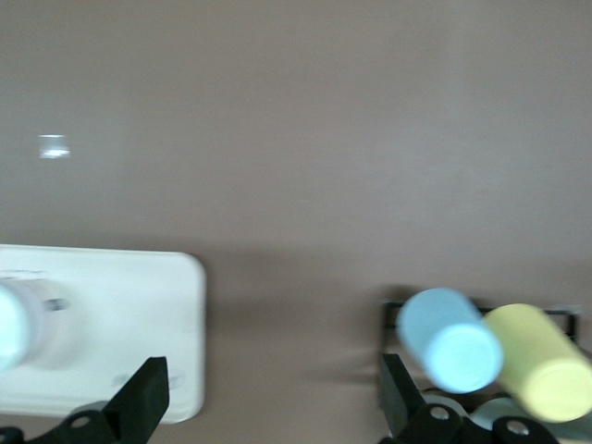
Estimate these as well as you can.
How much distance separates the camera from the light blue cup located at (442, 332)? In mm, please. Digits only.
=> 287
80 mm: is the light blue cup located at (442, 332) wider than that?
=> No.
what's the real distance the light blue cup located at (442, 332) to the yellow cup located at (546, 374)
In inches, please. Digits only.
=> 3.3
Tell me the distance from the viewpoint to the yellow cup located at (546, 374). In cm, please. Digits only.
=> 27.9
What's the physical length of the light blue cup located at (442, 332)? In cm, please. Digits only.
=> 9.9
